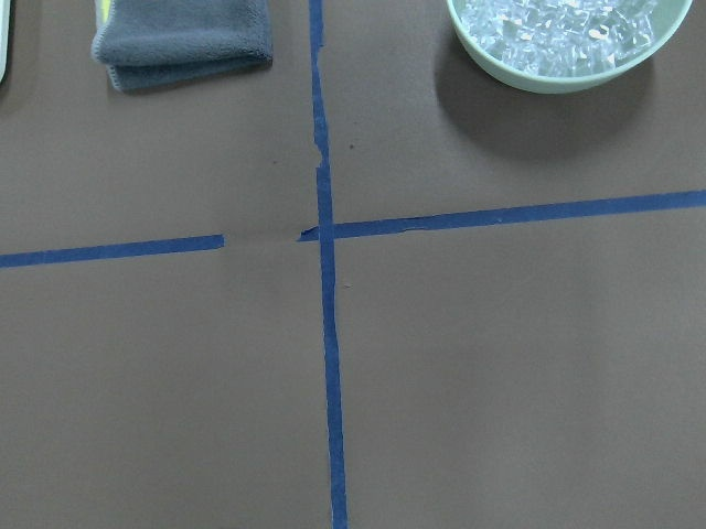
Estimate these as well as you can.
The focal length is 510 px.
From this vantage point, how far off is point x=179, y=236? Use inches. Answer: 14.2 inches from the camera.
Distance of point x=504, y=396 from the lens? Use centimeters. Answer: Close to 31.6 centimeters.
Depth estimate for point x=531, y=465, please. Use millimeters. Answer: I'd say 310 millimeters.
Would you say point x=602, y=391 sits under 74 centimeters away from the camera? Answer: yes
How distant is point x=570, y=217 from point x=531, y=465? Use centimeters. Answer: Approximately 15.5 centimeters.
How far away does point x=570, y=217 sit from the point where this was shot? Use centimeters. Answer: About 32.3 centimeters from the camera.
